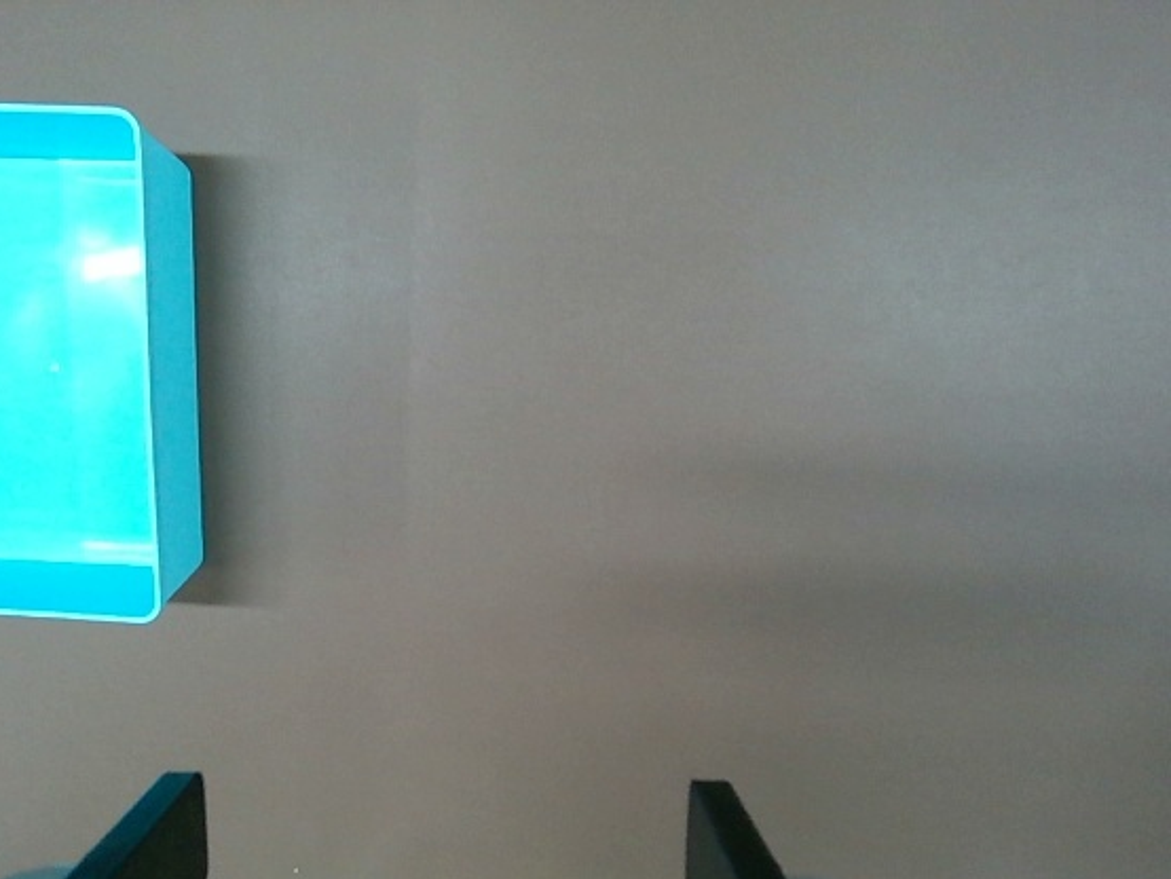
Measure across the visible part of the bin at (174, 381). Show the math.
Real span ≈ 32.8 cm
Edges: (11, 104), (11, 613)
Apparent span = 613 − 104 = 509 px
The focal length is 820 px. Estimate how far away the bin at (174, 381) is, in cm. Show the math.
Distance = focal length × real span / apparent span = 820 × 32.8 / 509 = 52.8 cm
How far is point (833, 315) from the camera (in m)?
0.588
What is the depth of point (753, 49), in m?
0.554
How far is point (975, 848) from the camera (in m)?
0.670
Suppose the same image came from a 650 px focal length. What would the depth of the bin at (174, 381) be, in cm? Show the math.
Distance = focal length × real span / apparent span = 650 × 32.8 / 509 = 41.9 cm
